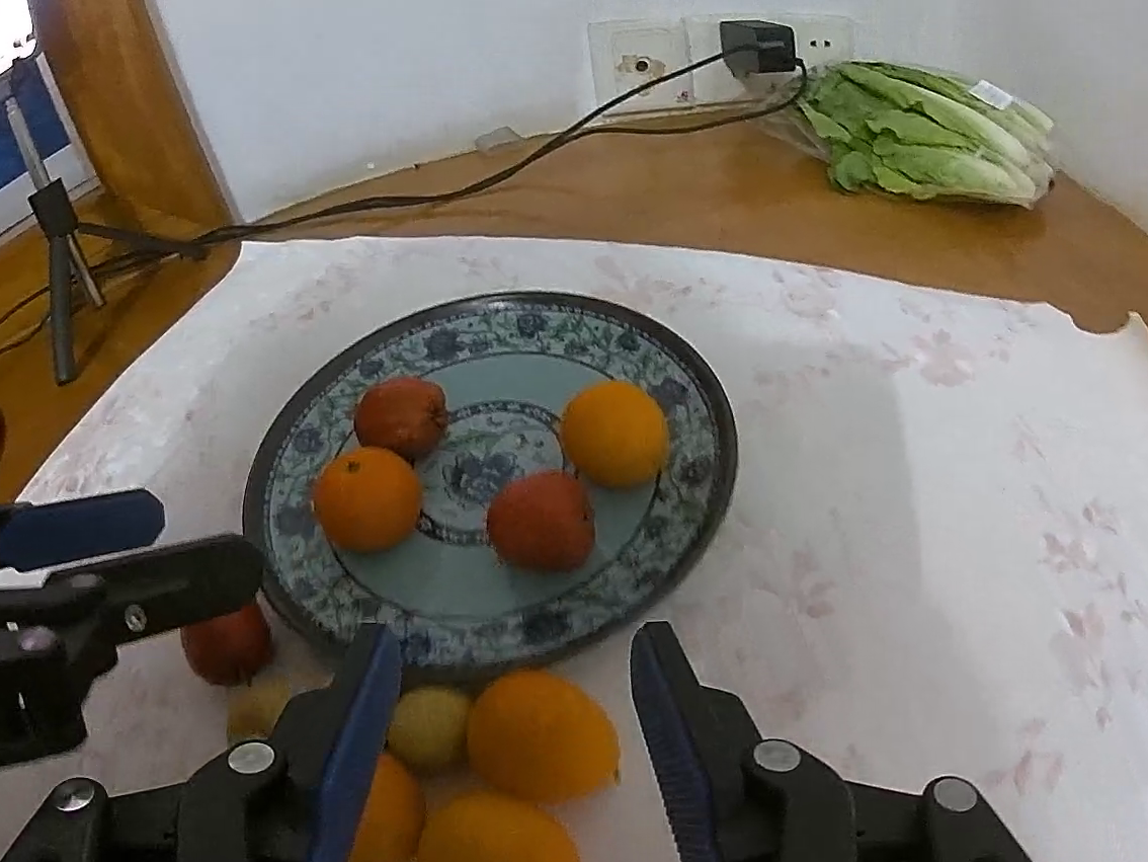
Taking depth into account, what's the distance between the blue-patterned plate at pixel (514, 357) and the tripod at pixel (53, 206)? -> 0.398 m
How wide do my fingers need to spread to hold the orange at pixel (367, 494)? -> 0.036 m
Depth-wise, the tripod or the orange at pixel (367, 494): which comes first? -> the orange
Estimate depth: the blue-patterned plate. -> 0.262 m
